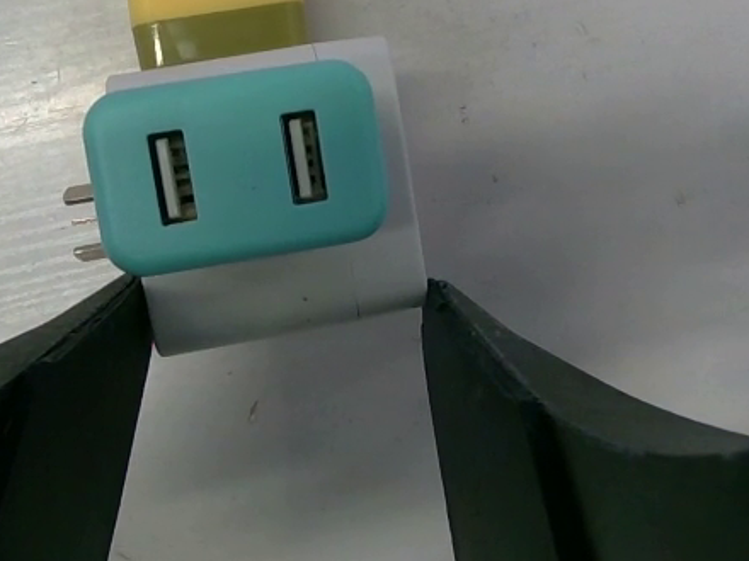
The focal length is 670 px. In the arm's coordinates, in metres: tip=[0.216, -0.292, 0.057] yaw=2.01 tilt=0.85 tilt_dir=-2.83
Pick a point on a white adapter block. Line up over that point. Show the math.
White adapter block: pixel (210, 308)
Where the gripper would land: (289, 290)
Error right in the picture ≈ -0.017 m
Error up in the picture ≈ -0.002 m
Picture right, in the arm's axes = (cos(yaw), sin(yaw)) = (cos(2.01), sin(2.01)) = (-0.425, 0.905)
Picture up, in the arm's axes = (-sin(yaw), cos(yaw)) = (-0.905, -0.425)
Move = error right · picture right + error up · picture up = -0.017 · (-0.425, 0.905) + (-0.002) · (-0.905, -0.425) = (0.009, -0.015) m
New position = tip + move = (0.216, -0.292) + (0.009, -0.015) = (0.225, -0.307) m
Length of the move = √(0.009² + (-0.015)²) = 0.017 m
Already lined up (within 0.02 m)? 0.017 < 0.02, so yes
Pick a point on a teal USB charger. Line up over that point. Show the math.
Teal USB charger: pixel (244, 165)
Where the gripper would land: (289, 290)
Error right in the picture ≈ -0.011 m
Error up in the picture ≈ 0.027 m
Picture right, in the arm's axes = (cos(yaw), sin(yaw)) = (cos(2.01), sin(2.01)) = (-0.425, 0.905)
Picture up, in the arm's axes = (-sin(yaw), cos(yaw)) = (-0.905, -0.425)
Move = error right · picture right + error up · picture up = -0.011 · (-0.425, 0.905) + 0.027 · (-0.905, -0.425) = (-0.020, -0.021) m
New position = tip + move = (0.216, -0.292) + (-0.020, -0.021) = (0.196, -0.313) m
Length of the move = √((-0.020)² + (-0.021)²) = 0.029 m
Already lined up (within 0.02 m)? 0.029 ≥ 0.02, so no
